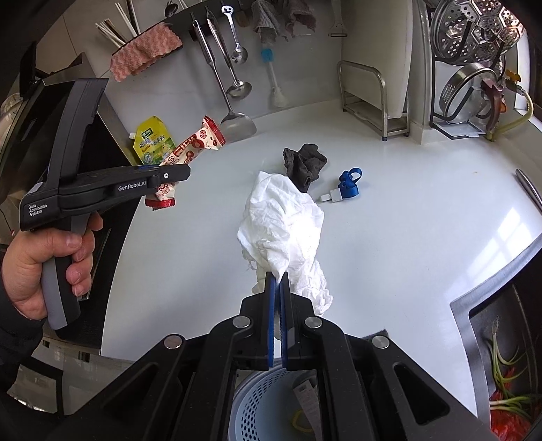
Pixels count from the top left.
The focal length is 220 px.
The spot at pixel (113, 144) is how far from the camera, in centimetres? ~47.8 centimetres.
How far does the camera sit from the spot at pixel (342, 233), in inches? ~11.8 inches.
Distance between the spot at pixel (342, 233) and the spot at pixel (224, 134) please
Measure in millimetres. ~435 millimetres.
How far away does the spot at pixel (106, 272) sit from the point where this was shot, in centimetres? ~39.9 centimetres.
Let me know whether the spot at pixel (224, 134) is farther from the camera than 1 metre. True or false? False.
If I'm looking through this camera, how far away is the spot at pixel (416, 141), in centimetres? ~39.5 centimetres.
